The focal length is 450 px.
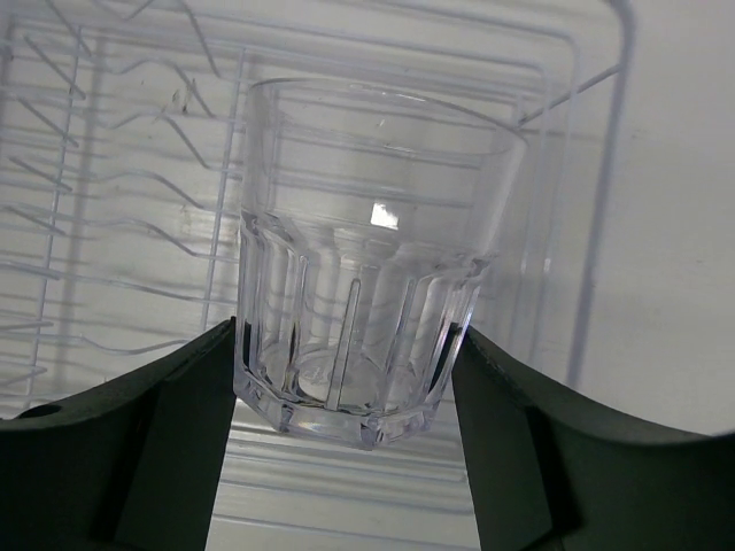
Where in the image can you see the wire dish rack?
(105, 219)

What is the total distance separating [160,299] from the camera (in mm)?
321

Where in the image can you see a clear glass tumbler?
[370,241]

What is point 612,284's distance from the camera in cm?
33.0

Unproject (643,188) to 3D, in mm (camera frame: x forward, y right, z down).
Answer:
(328, 205, -66)

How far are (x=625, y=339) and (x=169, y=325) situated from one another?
1.097 ft

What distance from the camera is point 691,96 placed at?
327 mm

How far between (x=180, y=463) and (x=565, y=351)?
0.982ft

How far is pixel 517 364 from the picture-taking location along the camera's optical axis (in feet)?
0.346

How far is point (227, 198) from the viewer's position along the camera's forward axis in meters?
0.321

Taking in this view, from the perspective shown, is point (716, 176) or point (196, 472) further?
point (716, 176)

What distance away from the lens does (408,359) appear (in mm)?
125

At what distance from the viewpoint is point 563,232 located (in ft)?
1.075

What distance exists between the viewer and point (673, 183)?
0.328 m

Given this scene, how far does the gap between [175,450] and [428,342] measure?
0.070m

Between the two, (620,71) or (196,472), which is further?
(620,71)

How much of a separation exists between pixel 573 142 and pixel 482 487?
289mm

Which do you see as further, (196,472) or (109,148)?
(109,148)

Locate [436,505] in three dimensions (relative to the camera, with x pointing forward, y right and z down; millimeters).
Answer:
(331, 53, 169)
